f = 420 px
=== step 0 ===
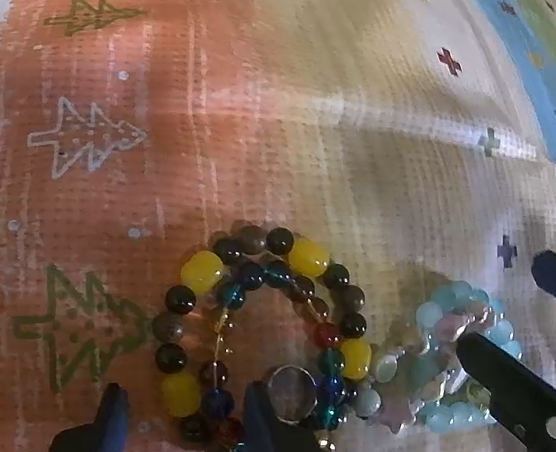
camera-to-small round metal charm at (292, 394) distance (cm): 13.2
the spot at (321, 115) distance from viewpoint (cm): 17.3
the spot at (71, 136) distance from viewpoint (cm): 13.3
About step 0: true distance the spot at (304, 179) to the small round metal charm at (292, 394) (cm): 7.9
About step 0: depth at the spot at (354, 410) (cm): 13.9
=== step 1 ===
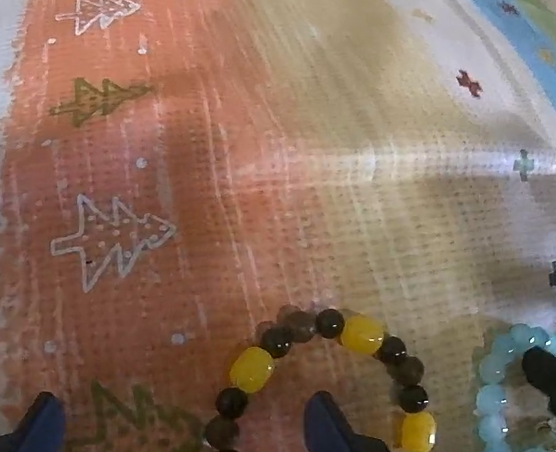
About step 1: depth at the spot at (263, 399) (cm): 12.0
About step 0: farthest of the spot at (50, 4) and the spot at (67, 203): spot at (50, 4)
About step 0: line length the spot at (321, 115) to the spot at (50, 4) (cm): 12.8
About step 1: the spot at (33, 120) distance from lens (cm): 14.5
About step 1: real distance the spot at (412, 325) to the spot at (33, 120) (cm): 16.5
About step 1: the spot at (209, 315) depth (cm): 12.8
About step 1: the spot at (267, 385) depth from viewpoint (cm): 12.3
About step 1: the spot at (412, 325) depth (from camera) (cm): 14.3
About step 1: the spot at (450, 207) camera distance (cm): 16.8
